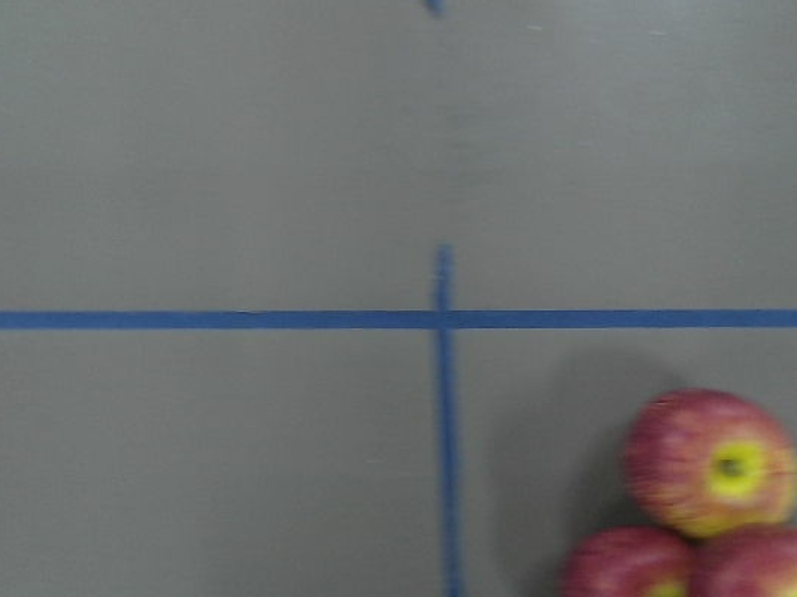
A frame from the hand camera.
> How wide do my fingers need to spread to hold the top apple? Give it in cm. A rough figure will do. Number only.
7
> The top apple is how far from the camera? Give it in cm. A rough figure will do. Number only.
30
